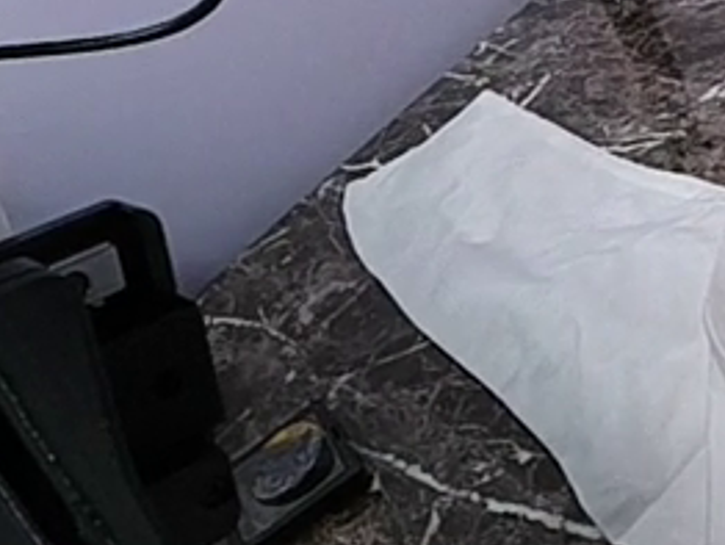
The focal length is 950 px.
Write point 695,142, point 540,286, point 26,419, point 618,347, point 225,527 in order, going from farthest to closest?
point 695,142 > point 540,286 > point 618,347 > point 225,527 > point 26,419

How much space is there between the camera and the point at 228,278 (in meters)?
0.670

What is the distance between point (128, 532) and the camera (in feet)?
0.354

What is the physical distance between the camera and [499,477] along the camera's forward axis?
14.49 inches

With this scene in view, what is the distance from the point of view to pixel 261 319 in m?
0.590

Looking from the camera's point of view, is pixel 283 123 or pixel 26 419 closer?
pixel 26 419

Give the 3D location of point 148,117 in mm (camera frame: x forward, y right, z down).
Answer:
(665, -152, -113)

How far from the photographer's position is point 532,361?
38.6cm

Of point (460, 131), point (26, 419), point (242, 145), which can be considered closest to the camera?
point (26, 419)

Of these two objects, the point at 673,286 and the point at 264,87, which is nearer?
the point at 673,286

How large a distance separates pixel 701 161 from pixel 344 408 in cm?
22.1

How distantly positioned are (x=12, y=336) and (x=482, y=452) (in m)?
0.282

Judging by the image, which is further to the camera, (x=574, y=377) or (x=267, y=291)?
(x=267, y=291)

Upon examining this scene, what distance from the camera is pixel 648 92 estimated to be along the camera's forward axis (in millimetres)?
549

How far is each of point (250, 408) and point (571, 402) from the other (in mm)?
216

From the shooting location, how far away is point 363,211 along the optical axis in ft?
1.900

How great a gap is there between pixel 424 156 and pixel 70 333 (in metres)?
0.450

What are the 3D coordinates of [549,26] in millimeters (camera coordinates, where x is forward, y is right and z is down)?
(710, 145, -191)

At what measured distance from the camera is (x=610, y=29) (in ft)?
2.135

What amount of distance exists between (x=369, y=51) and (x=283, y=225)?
16.6 cm

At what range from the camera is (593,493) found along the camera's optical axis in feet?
1.017

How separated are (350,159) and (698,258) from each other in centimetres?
39.6

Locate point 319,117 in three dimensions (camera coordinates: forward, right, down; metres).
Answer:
(0.731, -0.032, -0.120)
